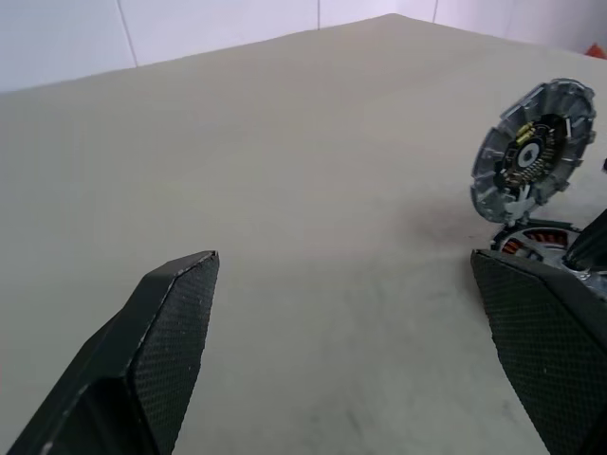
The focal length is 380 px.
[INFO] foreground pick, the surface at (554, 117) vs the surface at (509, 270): the surface at (509, 270)
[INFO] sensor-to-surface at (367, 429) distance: 7.2 inches
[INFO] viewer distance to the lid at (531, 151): 9.0 inches
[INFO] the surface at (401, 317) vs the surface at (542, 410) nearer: the surface at (542, 410)
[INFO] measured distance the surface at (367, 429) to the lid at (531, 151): 7.5 inches
